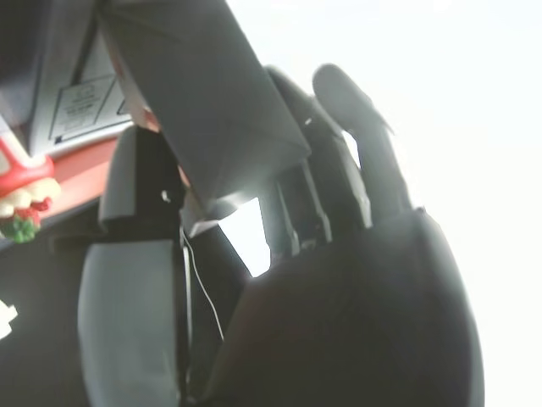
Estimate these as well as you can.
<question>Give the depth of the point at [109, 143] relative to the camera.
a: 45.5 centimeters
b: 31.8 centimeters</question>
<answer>b: 31.8 centimeters</answer>
